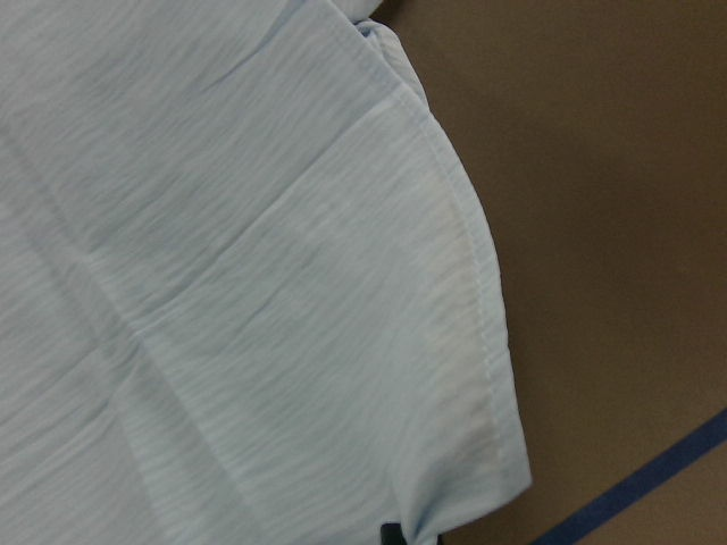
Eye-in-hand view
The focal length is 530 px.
more remote of the spot at (x=515, y=428) and the spot at (x=376, y=243) - The spot at (x=376, y=243).
real distance the spot at (x=591, y=434) to the spot at (x=376, y=243) - 12cm.
the spot at (x=98, y=466)–the spot at (x=433, y=43) distance - 24cm.
